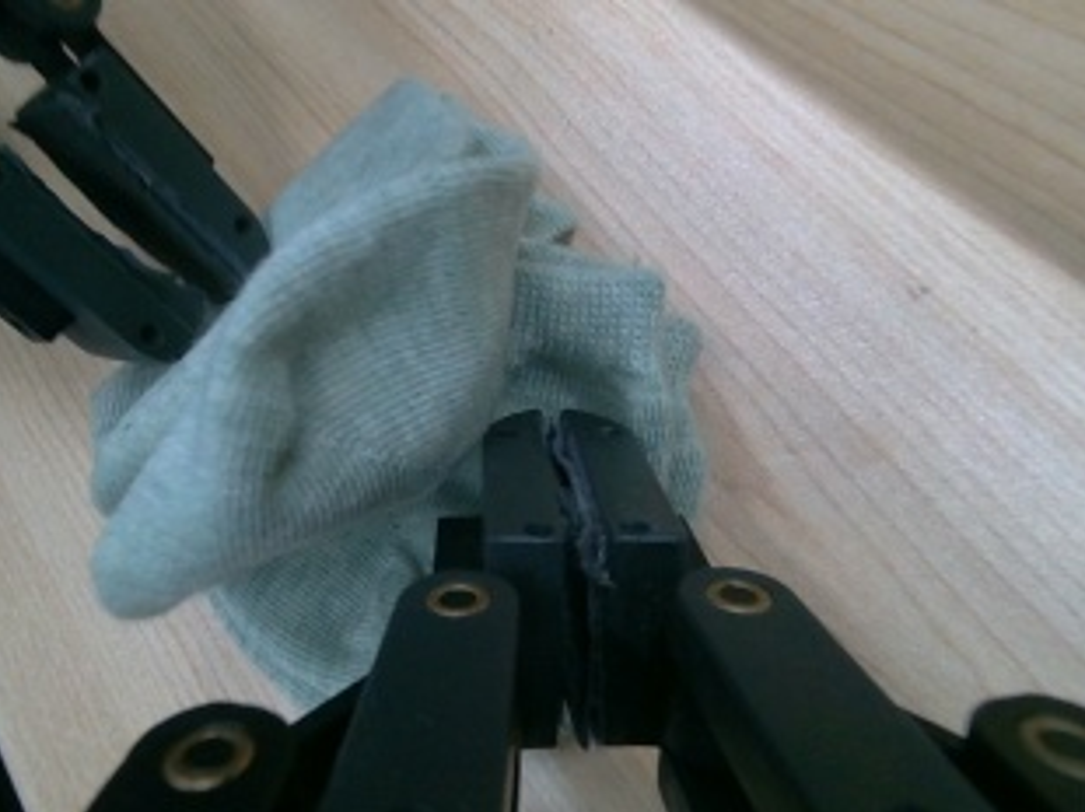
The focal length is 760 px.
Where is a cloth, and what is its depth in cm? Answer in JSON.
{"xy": [421, 320], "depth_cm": 8.0}
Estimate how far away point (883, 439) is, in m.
0.106
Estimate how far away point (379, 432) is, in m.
0.080
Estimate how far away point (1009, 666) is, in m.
0.095
